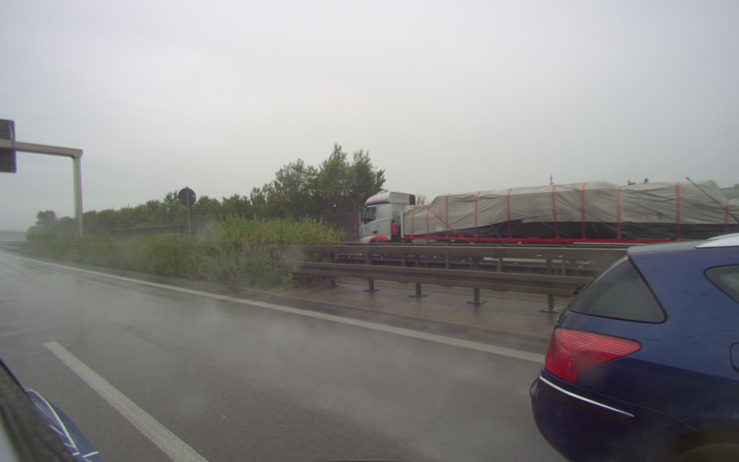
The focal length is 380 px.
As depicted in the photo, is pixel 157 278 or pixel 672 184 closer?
pixel 672 184

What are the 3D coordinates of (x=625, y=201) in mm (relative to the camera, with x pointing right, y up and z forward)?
(8571, 879, 12565)

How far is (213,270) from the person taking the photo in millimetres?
12613

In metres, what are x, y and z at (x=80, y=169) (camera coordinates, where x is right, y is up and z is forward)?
(-22.27, 4.55, 30.18)

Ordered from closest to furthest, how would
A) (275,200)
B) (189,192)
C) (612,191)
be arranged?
(612,191), (189,192), (275,200)

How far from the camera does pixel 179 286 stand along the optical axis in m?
12.9

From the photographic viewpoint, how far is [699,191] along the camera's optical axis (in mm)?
11683

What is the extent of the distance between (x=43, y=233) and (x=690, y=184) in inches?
1793

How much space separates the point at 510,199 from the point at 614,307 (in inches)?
535

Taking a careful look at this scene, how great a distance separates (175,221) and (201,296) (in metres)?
70.2

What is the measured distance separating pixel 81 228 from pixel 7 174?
5.77 meters

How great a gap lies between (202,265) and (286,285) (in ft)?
12.2

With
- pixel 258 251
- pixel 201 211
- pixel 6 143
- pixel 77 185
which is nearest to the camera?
pixel 258 251

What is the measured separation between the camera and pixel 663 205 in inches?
471

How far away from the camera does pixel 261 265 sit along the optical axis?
1085 cm

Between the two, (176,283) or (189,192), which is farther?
(189,192)

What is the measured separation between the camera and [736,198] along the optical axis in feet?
36.3

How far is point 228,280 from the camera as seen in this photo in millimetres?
12036

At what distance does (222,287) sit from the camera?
11.9 meters

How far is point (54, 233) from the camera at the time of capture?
114 ft

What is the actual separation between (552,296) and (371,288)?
719 centimetres

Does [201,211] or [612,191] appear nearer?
[612,191]

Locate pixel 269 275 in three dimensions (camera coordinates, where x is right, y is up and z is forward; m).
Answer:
(-2.63, -1.25, 10.75)
